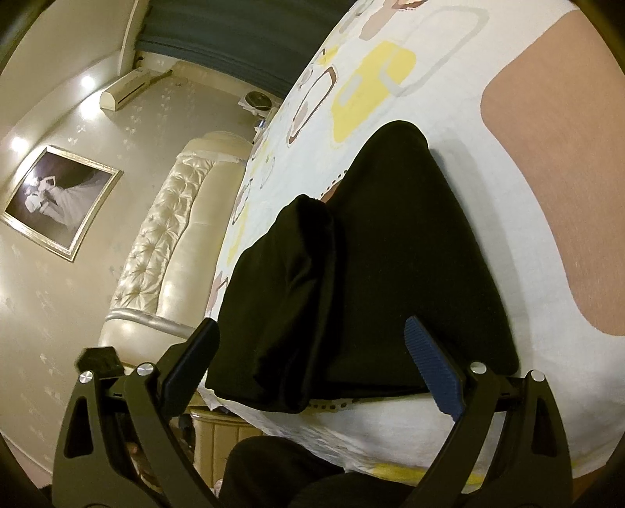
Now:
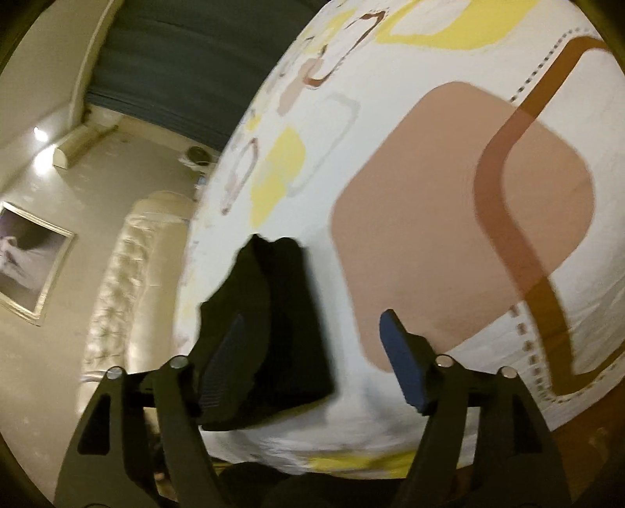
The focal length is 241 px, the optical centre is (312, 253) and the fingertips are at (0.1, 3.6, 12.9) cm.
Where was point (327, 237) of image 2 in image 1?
[476, 129]
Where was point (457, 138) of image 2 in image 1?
out of view
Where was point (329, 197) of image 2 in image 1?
[471, 87]
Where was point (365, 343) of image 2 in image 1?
[577, 288]
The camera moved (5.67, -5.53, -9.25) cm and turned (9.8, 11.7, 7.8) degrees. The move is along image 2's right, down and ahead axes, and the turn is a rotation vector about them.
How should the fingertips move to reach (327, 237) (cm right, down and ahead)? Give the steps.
Same point in image 1: (476, 129)
Lens distortion: too large to triangulate
Depth by eye ≈ 23.4 cm
Right of the camera = (x - centre x) · depth / focal length = (327 - 312) · 23.4 / 241 = 1.5 cm
Down from the camera = (y - centre y) · depth / focal length = (237 - 253) · 23.4 / 241 = -1.6 cm
From the fingertips = (right, down, depth) - fingertips = (1.5, -1.6, 23.4) - (0.1, 3.6, 12.9) = (1.4, -5.2, 10.5) cm
Is that point where the fingertips would close? no
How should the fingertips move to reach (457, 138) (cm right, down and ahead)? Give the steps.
Same point in image 1: out of view, so can't triangulate
Depth by eye ≈ 13.4 cm
Right of the camera ≈ 10.2 cm
Down from the camera ≈ -8.2 cm
From the fingertips = (right, down, depth) - fingertips = (10.2, -8.2, 13.4) - (0.1, 3.6, 12.9) = (10.1, -11.8, 0.5) cm
Is that point where the fingertips would close? no
